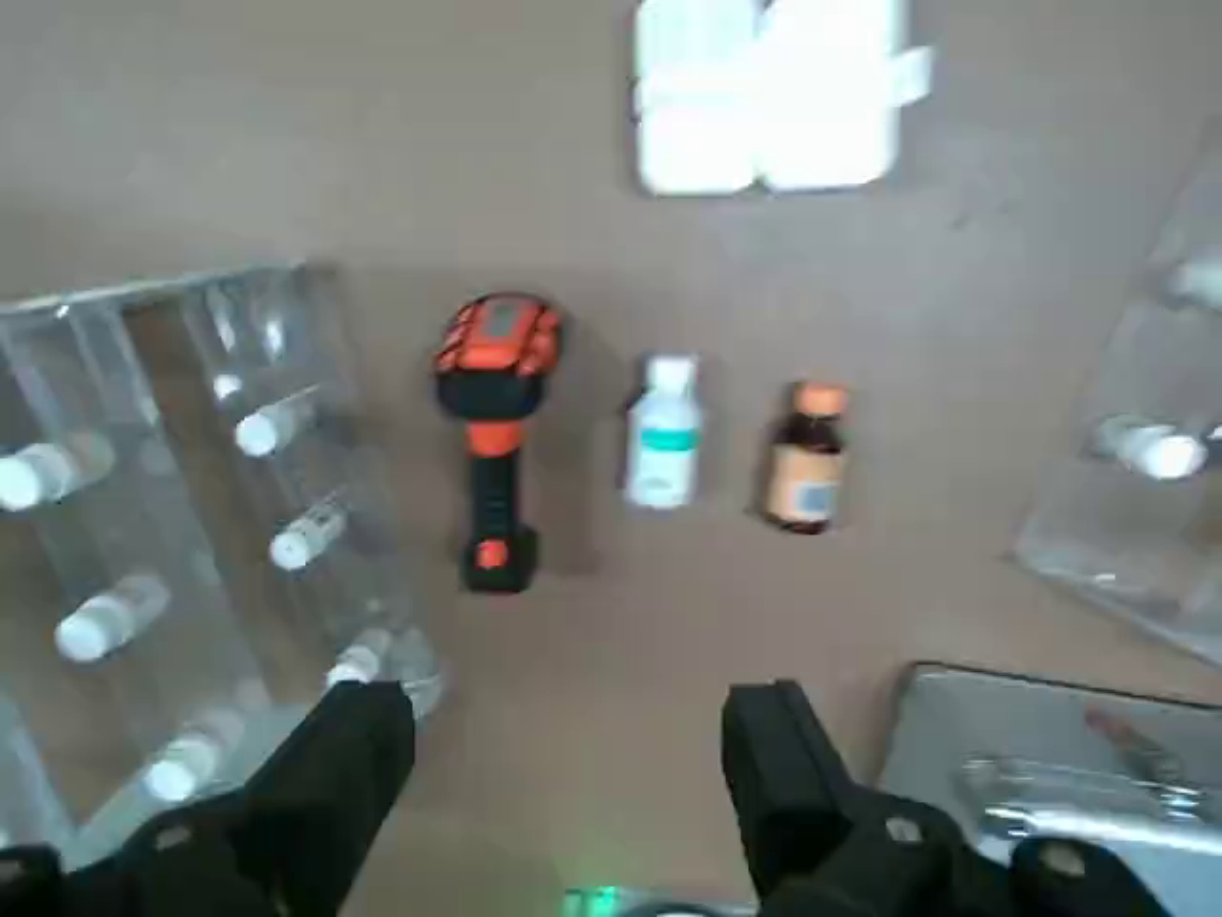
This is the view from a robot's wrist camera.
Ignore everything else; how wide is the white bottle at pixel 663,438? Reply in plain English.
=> Around 4.7 cm, I'd say.
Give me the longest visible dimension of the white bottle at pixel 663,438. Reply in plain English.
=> It's 10.3 cm long.
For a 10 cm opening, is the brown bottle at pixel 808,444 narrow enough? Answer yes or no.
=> yes
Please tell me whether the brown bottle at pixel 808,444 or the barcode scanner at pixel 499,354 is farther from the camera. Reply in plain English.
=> The brown bottle is further.
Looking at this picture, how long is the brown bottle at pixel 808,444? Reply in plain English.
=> close to 10.1 cm
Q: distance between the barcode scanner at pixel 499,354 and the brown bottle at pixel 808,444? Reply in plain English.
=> Estimated: 21.9 cm.
